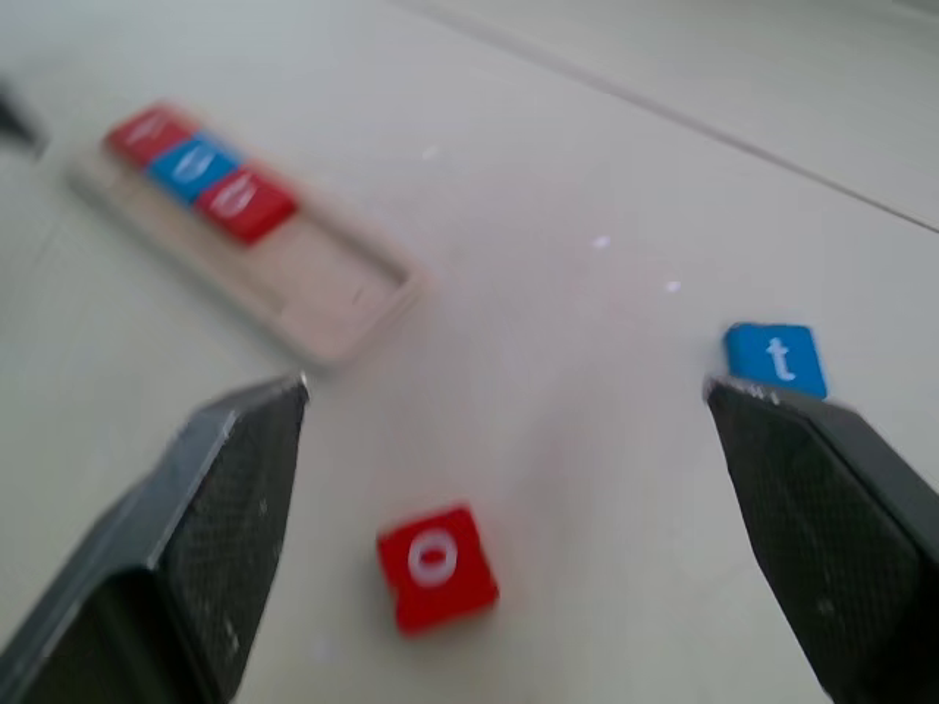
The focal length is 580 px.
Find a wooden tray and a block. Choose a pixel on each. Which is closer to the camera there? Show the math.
Wooden tray: pixel (324, 282), depth ≈ 23.1 cm
Block: pixel (432, 558), depth ≈ 16.4 cm
Comparison: 16.4 < 23.1
Closer to the camera: block
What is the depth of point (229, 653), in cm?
6.7
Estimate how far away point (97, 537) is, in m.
0.06
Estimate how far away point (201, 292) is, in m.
0.23
